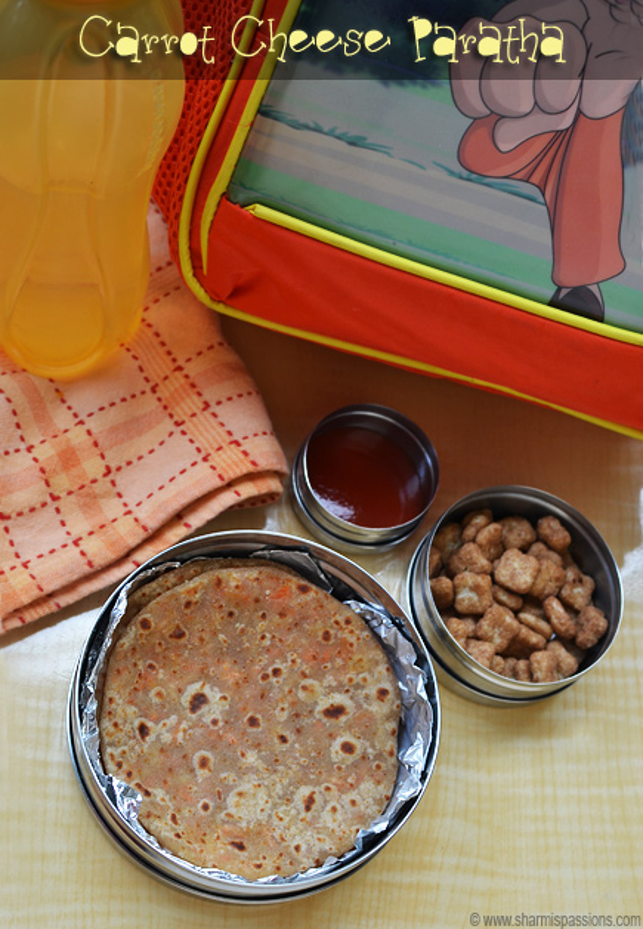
Operator: Given the spot at (x=46, y=90) and the tomato ketchup in container, return the one farther from the camera.
Robot: the tomato ketchup in container
Operator: Let me know the depth of the steel container with paratha @ (x=252, y=718).
Robot: ~51.3 cm
Operator: The spot at (x=27, y=474) — depth?
Robot: ~53.5 cm
